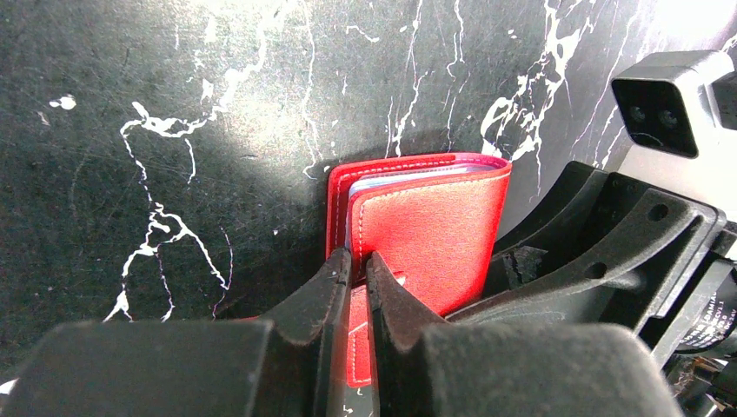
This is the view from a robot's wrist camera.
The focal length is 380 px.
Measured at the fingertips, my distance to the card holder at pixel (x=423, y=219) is 3.1 centimetres.
